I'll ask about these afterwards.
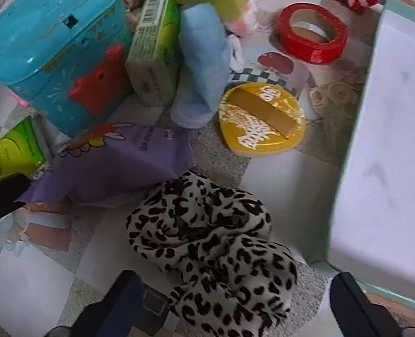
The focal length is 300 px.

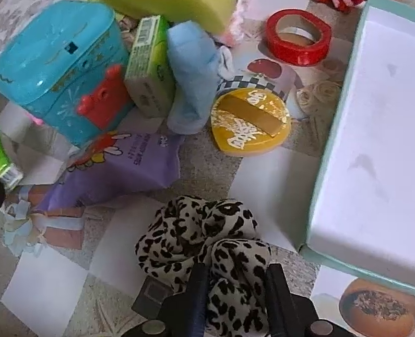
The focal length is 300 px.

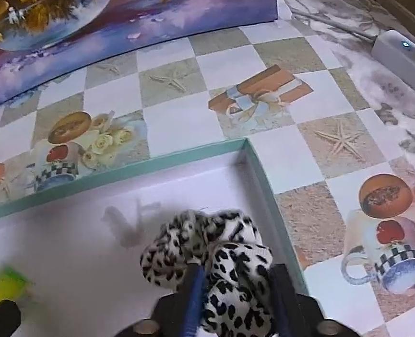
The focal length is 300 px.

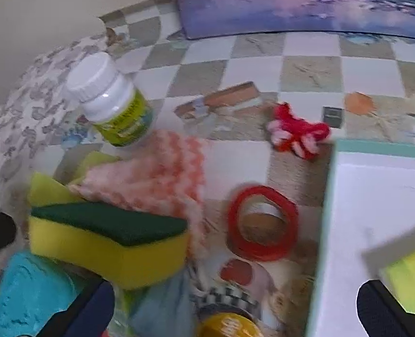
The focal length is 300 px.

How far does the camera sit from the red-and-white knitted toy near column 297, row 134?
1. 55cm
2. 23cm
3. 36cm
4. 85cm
2
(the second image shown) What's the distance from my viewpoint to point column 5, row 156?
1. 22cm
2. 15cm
2
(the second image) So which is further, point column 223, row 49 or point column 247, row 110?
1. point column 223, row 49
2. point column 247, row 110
1
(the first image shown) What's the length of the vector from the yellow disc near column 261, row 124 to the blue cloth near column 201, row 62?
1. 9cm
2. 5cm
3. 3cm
2
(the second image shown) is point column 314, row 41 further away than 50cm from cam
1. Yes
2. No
2
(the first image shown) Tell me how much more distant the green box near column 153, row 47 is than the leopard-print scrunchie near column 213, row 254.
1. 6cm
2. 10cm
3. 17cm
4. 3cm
4
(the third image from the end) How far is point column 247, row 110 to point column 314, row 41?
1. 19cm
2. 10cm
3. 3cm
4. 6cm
2
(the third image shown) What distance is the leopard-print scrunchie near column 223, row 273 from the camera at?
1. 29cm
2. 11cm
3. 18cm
2
